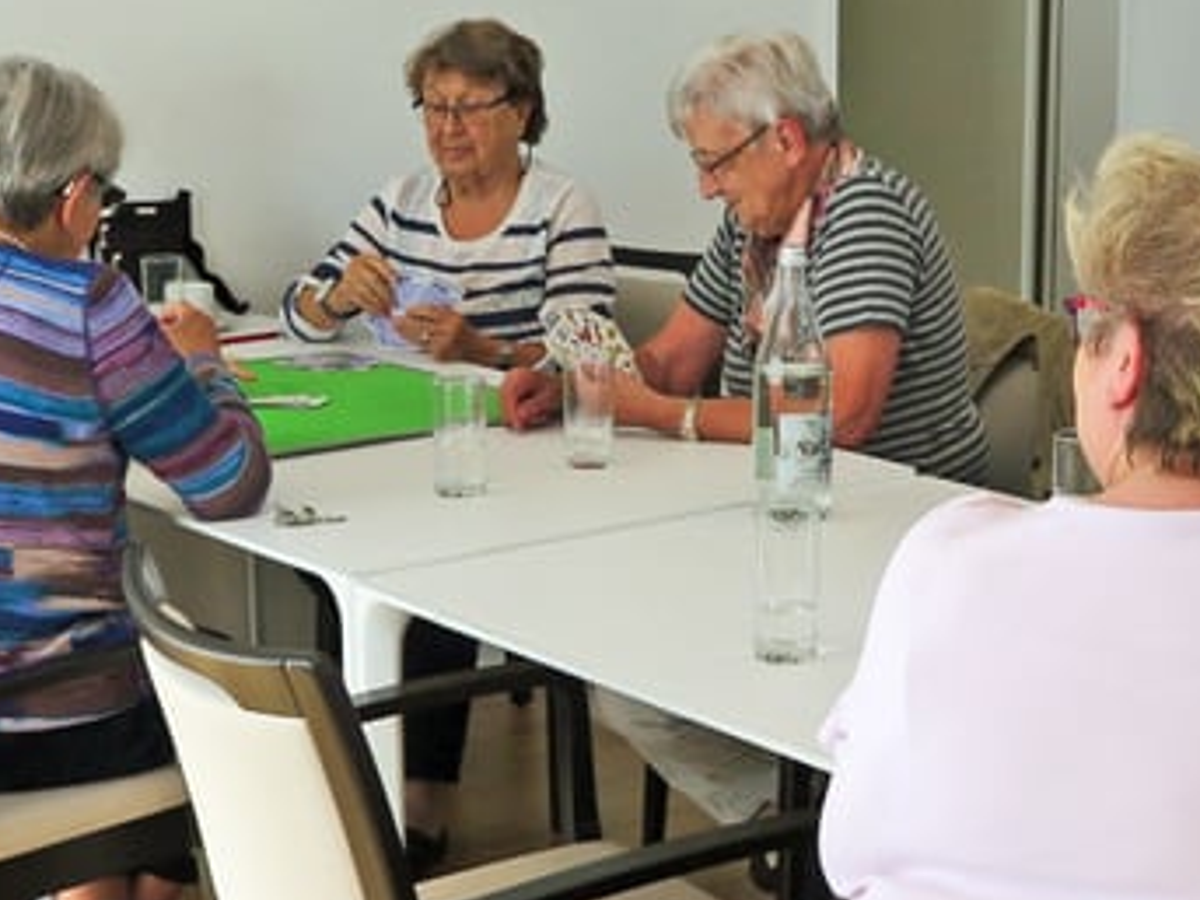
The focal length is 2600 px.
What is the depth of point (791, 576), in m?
2.562
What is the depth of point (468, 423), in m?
3.188
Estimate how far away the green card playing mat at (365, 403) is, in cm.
361.7
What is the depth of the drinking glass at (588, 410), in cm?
343.6
